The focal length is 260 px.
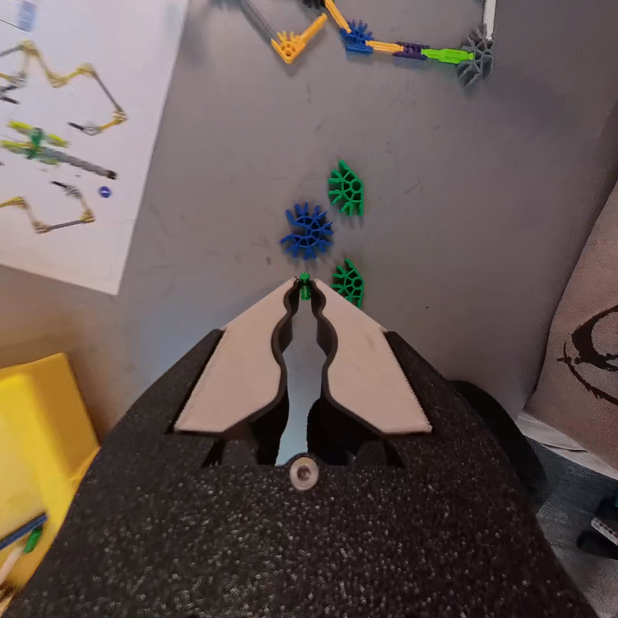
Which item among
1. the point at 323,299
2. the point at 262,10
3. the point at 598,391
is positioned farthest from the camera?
the point at 598,391

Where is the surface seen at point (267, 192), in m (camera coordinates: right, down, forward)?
(-0.028, -0.078, 0.173)

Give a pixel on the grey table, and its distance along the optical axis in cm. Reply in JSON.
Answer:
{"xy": [435, 150], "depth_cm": 18.5}

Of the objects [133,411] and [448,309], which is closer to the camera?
[133,411]

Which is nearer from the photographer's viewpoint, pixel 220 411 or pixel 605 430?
pixel 220 411

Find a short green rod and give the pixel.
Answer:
(304,288)

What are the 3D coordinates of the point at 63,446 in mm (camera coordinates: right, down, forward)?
(-127, 71, 134)

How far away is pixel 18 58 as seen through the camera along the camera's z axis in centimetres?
14.0

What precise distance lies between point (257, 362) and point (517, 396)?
26.3cm

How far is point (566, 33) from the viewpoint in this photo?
184 mm

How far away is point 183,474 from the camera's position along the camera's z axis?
0.181ft

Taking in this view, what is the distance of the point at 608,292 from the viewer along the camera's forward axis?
185mm

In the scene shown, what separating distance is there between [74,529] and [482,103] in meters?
0.28

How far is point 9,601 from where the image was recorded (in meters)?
0.18

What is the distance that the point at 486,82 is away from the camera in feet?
0.60

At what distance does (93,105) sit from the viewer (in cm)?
15.0

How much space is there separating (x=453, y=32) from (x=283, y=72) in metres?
0.12

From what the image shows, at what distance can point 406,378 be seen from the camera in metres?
0.08

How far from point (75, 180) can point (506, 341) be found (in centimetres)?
33.3

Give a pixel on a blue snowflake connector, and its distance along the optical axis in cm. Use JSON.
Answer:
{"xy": [307, 231], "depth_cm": 17.6}
